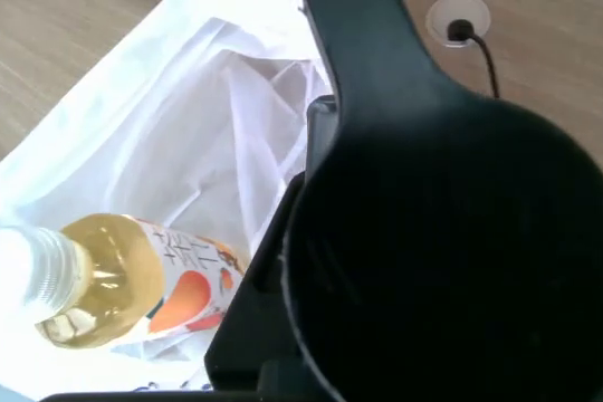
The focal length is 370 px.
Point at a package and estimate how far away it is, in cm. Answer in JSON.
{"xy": [170, 135], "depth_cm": 30.8}
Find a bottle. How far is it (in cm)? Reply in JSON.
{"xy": [117, 278], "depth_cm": 16.2}
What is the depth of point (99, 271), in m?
0.158
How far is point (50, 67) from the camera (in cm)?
39.6
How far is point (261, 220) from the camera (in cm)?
29.4
